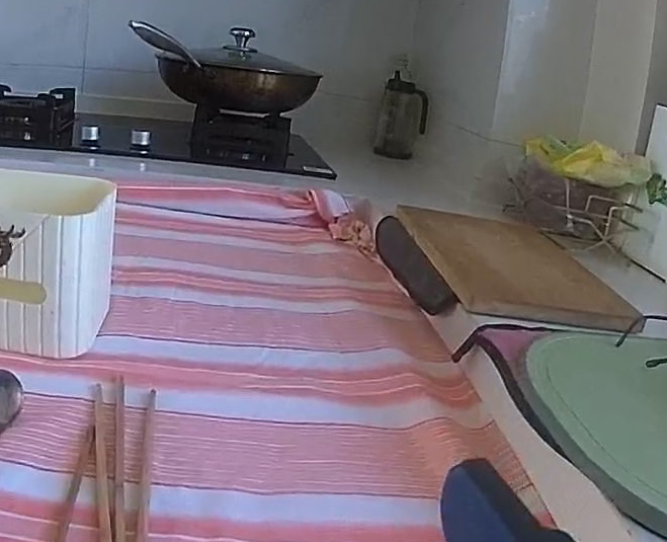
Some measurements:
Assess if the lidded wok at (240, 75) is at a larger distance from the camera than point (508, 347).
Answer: yes
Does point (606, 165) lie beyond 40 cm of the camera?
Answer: yes
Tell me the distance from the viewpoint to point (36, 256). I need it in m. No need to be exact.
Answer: about 0.43 m
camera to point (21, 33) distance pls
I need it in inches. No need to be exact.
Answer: about 50 in
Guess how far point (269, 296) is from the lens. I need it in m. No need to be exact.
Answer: about 0.66 m
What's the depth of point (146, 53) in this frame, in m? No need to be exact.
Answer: about 1.35 m
